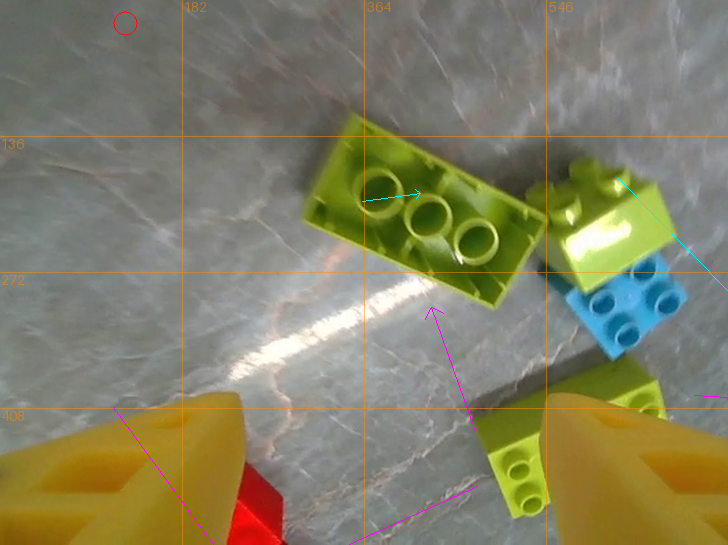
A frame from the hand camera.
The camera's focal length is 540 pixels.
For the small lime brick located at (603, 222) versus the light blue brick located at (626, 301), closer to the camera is the small lime brick.
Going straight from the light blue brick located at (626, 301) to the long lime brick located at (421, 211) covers 7.3 cm.
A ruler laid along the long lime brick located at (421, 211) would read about 6.4 cm.
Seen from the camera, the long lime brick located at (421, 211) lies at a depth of 15.4 cm.
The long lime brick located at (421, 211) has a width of 3.1 cm.
